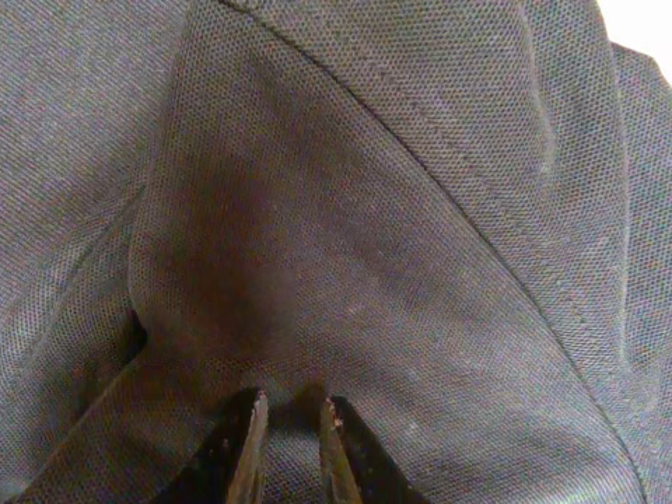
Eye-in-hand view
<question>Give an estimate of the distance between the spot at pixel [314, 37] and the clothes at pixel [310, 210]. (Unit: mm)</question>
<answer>36 millimetres</answer>
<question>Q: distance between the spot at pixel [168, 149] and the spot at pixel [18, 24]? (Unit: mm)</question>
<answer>57 millimetres</answer>
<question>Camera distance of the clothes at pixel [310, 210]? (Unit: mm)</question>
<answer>104 millimetres</answer>
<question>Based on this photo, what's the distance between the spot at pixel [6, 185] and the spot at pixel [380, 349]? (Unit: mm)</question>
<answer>101 millimetres</answer>
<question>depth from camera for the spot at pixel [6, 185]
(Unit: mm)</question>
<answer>107 millimetres</answer>
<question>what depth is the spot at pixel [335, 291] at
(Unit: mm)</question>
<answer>107 millimetres</answer>
